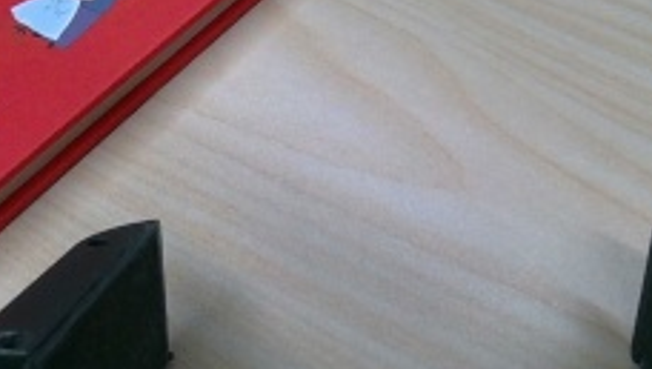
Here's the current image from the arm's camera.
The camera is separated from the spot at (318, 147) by 12.3 cm.
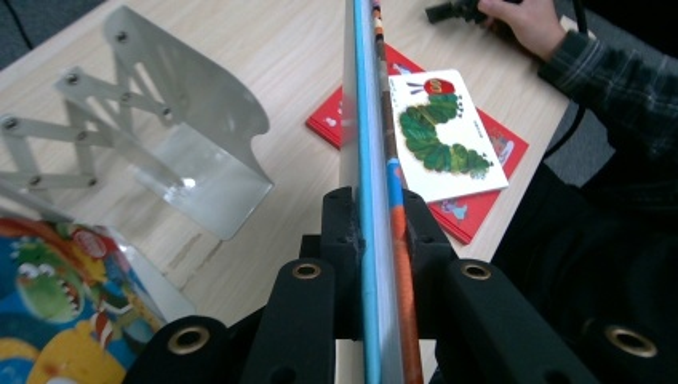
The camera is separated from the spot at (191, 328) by 6.0 cm.
